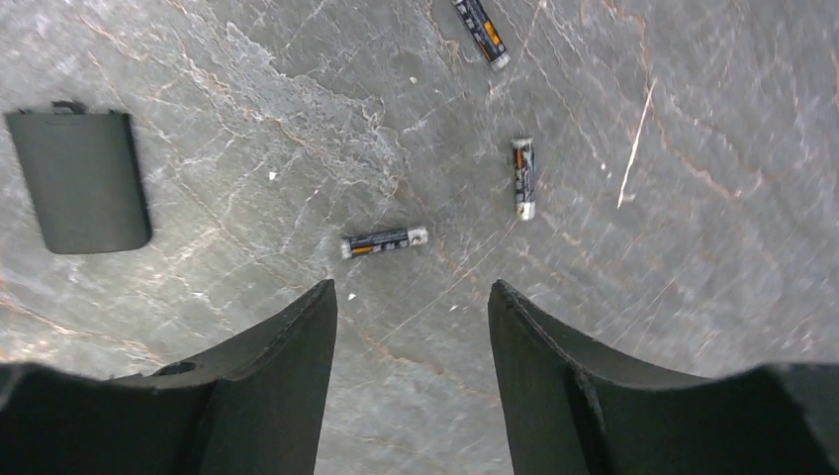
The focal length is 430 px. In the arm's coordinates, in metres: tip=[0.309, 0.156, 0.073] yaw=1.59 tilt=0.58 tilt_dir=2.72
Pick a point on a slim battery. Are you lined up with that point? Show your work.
Slim battery: pixel (362, 244)
Going straight down, the gripper lands at: (379, 228)
Error right in the image ≈ -0.009 m
Error up in the image ≈ -0.006 m
Image right, in the arm's axes = (cos(yaw), sin(yaw)) = (cos(1.59), sin(1.59)) = (-0.019, 1.000)
Image up, in the arm's axes = (-sin(yaw), cos(yaw)) = (-1.000, -0.019)
Move = error right * image right + error up * image up = -0.009 * (-0.019, 1.000) + (-0.006) * (-1.000, -0.019) = (0.006, -0.009) m
Target = tip + move = (0.309, 0.156) + (0.006, -0.009) = (0.315, 0.147) m
Length of the move = sqrt(0.006^2 + (-0.009)^2) = 0.011 m
Lined up (within 0.02 m)? 0.011 < 0.02, so yes
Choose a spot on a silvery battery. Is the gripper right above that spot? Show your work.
Silvery battery: pixel (522, 143)
Going straight down, the gripper lands at: (379, 228)
Error right in the image ≈ 0.070 m
Error up in the image ≈ 0.038 m
Image right, in the arm's axes = (cos(yaw), sin(yaw)) = (cos(1.59), sin(1.59)) = (-0.019, 1.000)
Image up, in the arm's axes = (-sin(yaw), cos(yaw)) = (-1.000, -0.019)
Move = error right * image right + error up * image up = 0.070 * (-0.019, 1.000) + 0.038 * (-1.000, -0.019) = (-0.039, 0.069) m
Target = tip + move = (0.309, 0.156) + (-0.039, 0.069) = (0.270, 0.225) m
Length of the move = sqrt((-0.039)^2 + 0.069^2) = 0.079 m
Lined up (within 0.02 m)? 0.079 >= 0.02, so no
